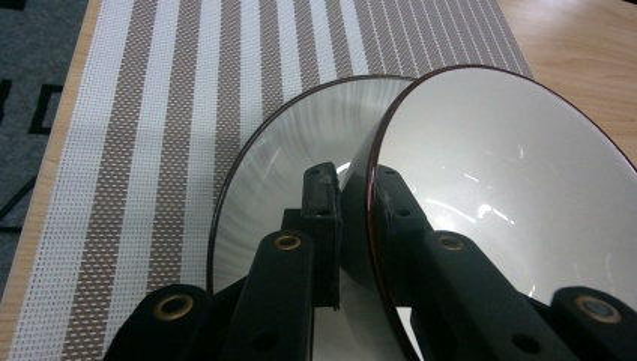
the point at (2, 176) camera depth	26.8 in
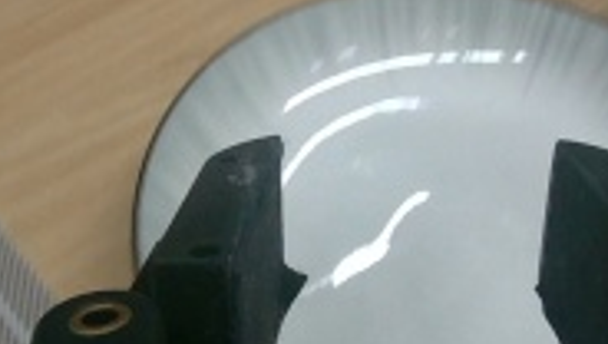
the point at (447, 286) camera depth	8.0 in
